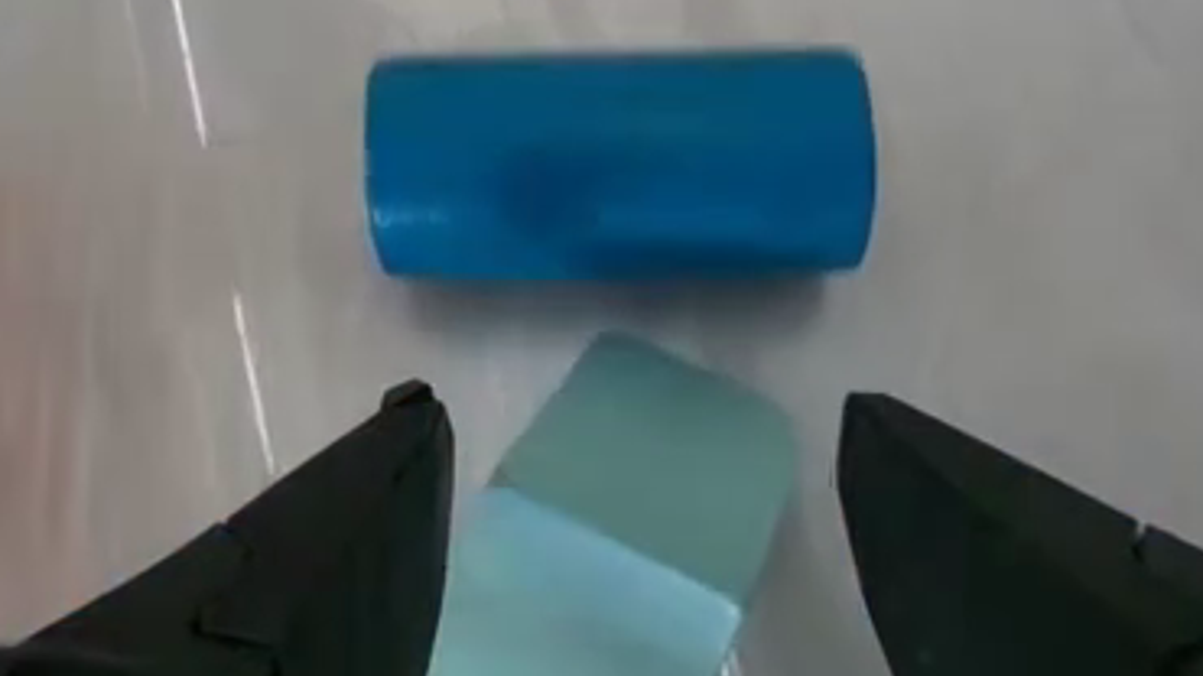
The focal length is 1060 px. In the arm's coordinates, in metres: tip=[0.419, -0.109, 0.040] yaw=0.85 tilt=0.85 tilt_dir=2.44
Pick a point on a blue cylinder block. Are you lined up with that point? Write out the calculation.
Blue cylinder block: pixel (616, 170)
Where the gripper would land if lowered vertically: (646, 468)
Error right in the image ≈ -0.002 m
Error up in the image ≈ 0.036 m
Image right, in the arm's axes = (cos(yaw), sin(yaw)) = (cos(0.85), sin(0.85)) = (0.660, 0.751)
Image up, in the arm's axes = (-sin(yaw), cos(yaw)) = (-0.751, 0.660)
Move = error right × image right + error up × image up = -0.002 × (0.660, 0.751) + 0.036 × (-0.751, 0.660) = (-0.028, 0.022) m
Target = tip + move = (0.419, -0.109) + (-0.028, 0.022) = (0.391, -0.087) m
Distance to move = √((-0.028)² + 0.022²) = 0.036 m
Lined up (within 0.02 m)? 0.036 ≥ 0.02, so no
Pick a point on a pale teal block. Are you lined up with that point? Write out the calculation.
Pale teal block: pixel (596, 550)
Where the gripper would land if lowered vertically: (646, 468)
Error right in the image ≈ -0.006 m
Error up in the image ≈ -0.010 m
Image right, in the arm's axes = (cos(yaw), sin(yaw)) = (cos(0.85), sin(0.85)) = (0.660, 0.751)
Image up, in the arm's axes = (-sin(yaw), cos(yaw)) = (-0.751, 0.660)
Move = error right × image right + error up × image up = -0.006 × (0.660, 0.751) + (-0.010) × (-0.751, 0.660) = (0.004, -0.011) m
Target = tip + move = (0.419, -0.109) + (0.004, -0.011) = (0.423, -0.120) m
Distance to move = √(0.004² + (-0.011)²) = 0.012 m
Lined up (within 0.02 m)? 0.012 < 0.02, so yes
